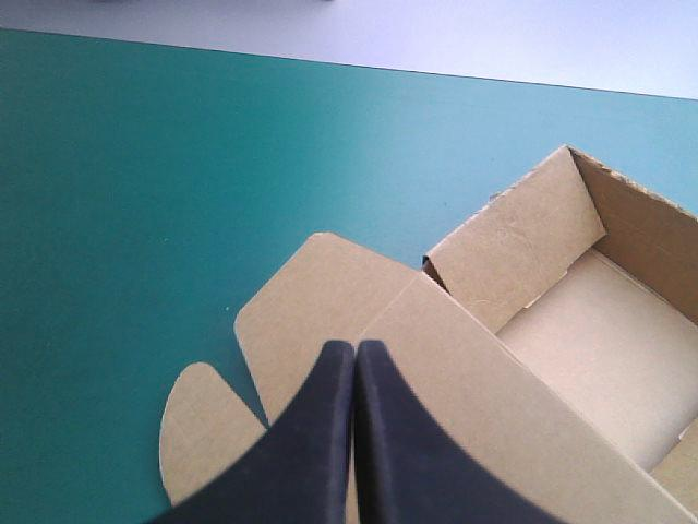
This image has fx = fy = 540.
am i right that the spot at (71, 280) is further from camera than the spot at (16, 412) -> Yes.
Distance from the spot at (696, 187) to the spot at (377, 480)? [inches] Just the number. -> 25.4
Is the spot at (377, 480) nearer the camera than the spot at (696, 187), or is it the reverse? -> spot at (377, 480)
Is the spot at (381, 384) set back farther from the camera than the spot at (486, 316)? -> No.
